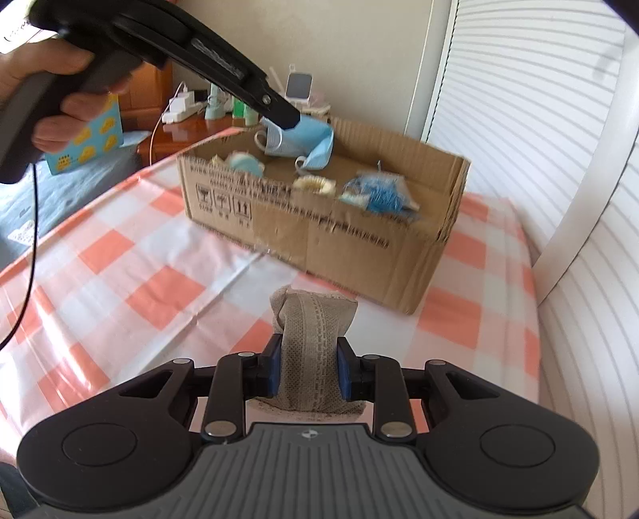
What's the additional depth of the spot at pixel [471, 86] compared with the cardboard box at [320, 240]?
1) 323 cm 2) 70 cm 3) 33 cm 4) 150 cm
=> 3) 33 cm
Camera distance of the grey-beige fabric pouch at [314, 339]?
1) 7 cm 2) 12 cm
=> 2) 12 cm
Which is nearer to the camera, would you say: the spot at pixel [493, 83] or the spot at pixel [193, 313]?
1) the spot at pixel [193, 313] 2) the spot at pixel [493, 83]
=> 1) the spot at pixel [193, 313]
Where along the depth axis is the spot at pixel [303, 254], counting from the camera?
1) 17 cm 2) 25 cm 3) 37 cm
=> 2) 25 cm
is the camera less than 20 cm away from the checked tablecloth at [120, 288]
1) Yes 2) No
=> 2) No
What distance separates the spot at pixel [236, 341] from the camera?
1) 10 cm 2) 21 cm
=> 2) 21 cm
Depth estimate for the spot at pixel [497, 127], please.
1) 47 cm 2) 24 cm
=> 1) 47 cm
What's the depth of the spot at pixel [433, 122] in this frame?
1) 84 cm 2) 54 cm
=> 1) 84 cm
